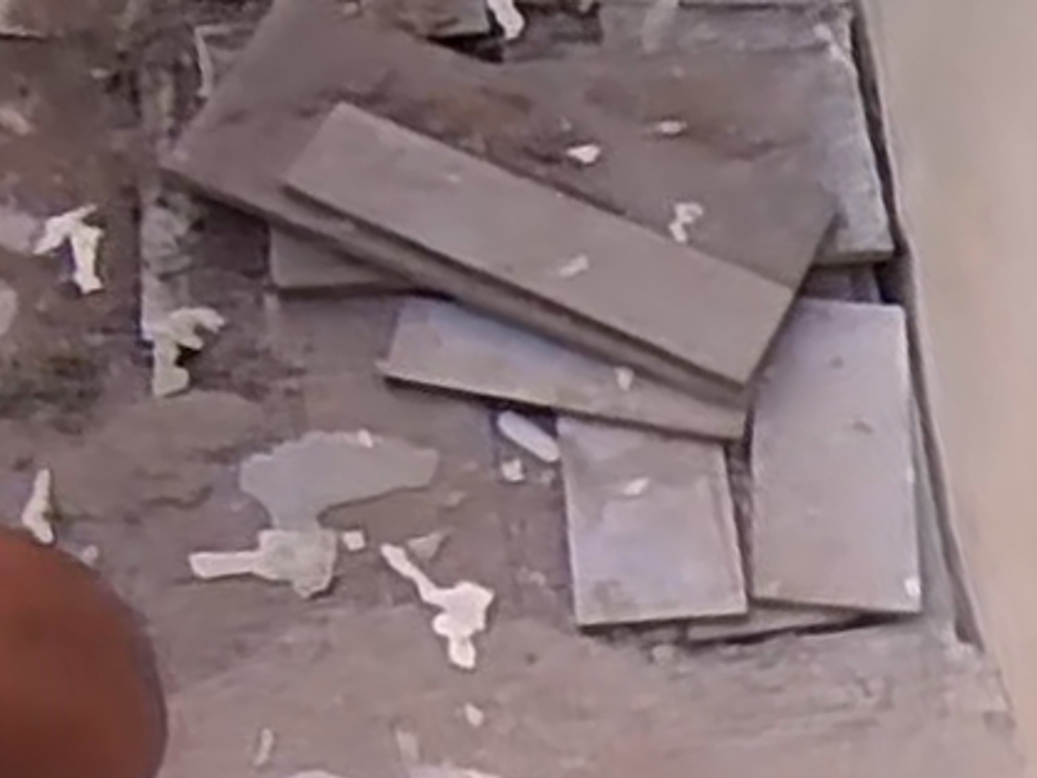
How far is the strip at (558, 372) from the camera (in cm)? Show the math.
Opposite edges: (389, 342), (746, 413)
True size ~ 19.6 cm
Apparent size = sqrt((746 - 389)**2 + (413 - 342)**2) = 364 px
Focal length ~ 1930 px
Distance from the camera = focal length * true size / apparent size = 1930 * 19.6 / 364 = 103.9 cm
